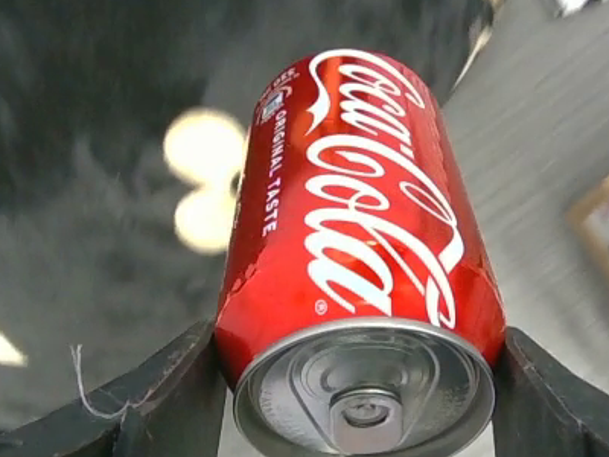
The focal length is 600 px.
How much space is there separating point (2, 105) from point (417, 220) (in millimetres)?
264

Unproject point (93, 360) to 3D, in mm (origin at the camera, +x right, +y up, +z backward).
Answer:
(-141, -89, -411)

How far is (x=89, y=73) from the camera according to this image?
31.1 cm

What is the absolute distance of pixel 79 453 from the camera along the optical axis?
0.232 ft

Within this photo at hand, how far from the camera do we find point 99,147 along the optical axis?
13.01 inches

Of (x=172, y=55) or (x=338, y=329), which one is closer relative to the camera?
(x=338, y=329)

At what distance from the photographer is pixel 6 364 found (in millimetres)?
384

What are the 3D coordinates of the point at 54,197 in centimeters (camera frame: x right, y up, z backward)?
(-13.5, 1.6, -33.9)

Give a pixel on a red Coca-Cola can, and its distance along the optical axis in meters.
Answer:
(355, 256), 0.112 meters

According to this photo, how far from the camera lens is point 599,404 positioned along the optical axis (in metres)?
0.087

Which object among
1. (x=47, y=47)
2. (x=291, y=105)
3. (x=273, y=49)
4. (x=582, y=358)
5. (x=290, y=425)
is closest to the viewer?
(x=290, y=425)

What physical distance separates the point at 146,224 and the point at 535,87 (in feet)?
1.180

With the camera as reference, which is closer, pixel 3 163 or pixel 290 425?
pixel 290 425

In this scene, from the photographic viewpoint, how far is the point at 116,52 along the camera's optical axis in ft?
1.012

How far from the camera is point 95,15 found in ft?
0.983

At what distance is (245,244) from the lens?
13.2 cm

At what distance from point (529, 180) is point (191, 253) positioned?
302 millimetres

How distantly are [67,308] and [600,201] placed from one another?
35.8 centimetres
